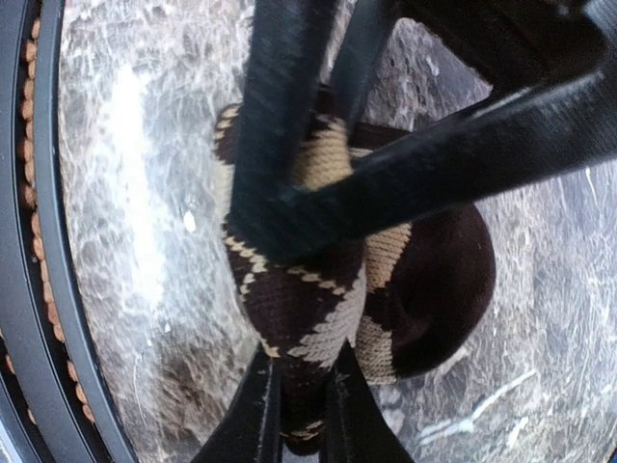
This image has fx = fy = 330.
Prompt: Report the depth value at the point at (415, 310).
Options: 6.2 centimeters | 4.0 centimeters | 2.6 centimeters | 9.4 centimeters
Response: 9.4 centimeters

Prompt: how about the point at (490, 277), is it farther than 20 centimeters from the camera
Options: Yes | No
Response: No

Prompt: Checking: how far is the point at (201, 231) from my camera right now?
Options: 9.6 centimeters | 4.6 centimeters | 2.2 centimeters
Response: 9.6 centimeters

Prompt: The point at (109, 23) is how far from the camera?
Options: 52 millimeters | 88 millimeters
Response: 88 millimeters

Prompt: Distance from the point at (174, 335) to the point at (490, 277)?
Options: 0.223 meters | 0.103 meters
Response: 0.103 meters

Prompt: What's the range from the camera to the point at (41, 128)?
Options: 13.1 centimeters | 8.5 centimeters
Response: 8.5 centimeters

